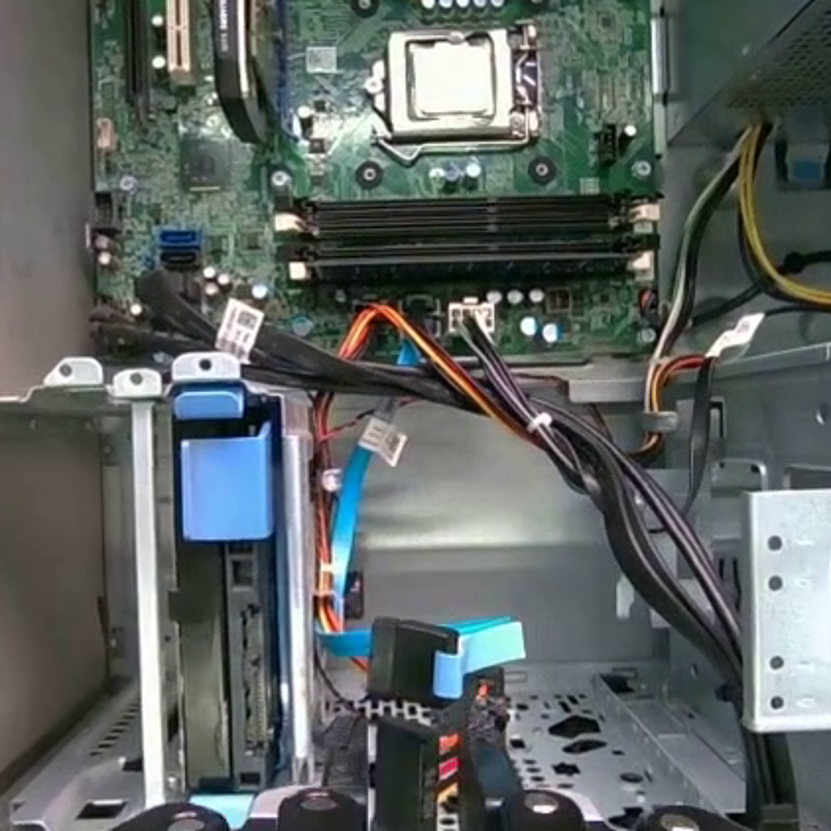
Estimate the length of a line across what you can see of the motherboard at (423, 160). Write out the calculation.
Physical size ≈ 24.5 cm
Edge pixels: (95, 160), (656, 160)
Apparent size = 656 - 95 = 561 px
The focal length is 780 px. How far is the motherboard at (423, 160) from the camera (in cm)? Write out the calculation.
Depth = focal length * physical size / apparent size = 780 * 24.5 / 561 = 34.1 cm
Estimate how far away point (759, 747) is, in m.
0.21
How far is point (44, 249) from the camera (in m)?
0.29
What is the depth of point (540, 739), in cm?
29.9
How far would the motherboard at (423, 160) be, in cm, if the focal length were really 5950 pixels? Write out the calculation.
Depth = focal length * physical size / apparent size = 5950 * 24.5 / 561 = 259.8 cm
